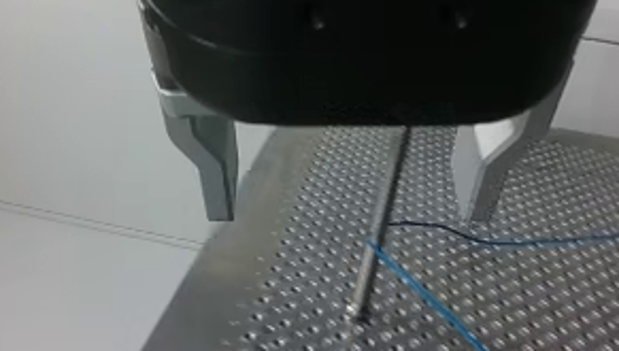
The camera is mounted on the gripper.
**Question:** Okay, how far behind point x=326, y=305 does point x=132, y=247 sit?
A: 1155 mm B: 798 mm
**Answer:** A

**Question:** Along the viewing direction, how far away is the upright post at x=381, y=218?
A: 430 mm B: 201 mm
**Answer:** A

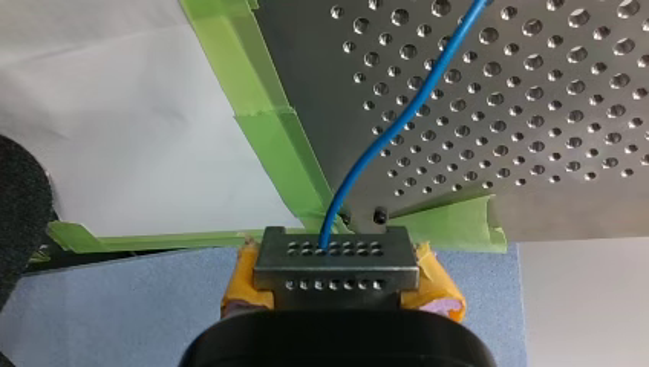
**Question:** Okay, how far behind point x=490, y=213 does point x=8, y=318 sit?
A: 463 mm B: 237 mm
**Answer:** B

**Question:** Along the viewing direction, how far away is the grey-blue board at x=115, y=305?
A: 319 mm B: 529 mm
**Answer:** B

